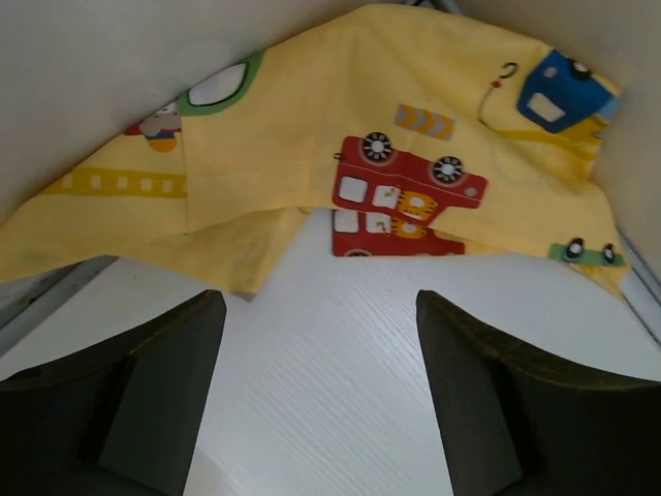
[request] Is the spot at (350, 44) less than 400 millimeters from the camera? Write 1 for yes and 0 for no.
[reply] 1
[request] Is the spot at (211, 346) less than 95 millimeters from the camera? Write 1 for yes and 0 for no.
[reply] 0
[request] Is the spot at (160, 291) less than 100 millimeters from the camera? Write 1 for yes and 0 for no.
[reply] 0
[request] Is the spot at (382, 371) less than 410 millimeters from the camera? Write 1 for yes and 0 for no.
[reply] 1
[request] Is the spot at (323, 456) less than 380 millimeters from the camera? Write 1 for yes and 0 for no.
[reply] 1
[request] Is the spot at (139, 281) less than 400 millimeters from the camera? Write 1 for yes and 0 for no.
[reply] 1
